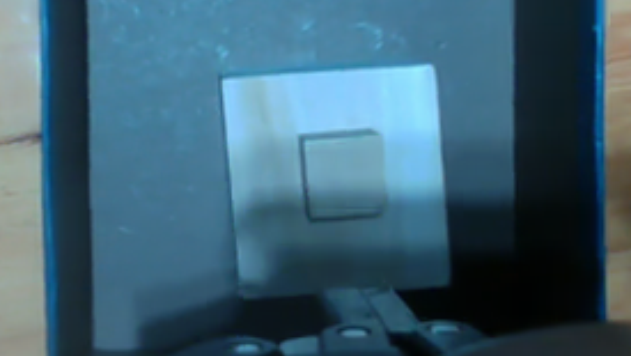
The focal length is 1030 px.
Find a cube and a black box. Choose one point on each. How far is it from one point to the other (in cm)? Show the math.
Cube: at (340, 175), depth ≈ 27.6 cm
Black box: at (563, 118), depth ≈ 29.6 cm
Difference across the image ≈ 6.8 cm
Depth difference = 29.6 - 27.6 = 2.0 cm
Total distance = √(difference across the image² + depth difference²) = √(6.8² + 2.0²) = 7.1 cm
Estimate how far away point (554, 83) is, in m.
0.30
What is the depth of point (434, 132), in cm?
27.7
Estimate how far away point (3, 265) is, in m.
0.35
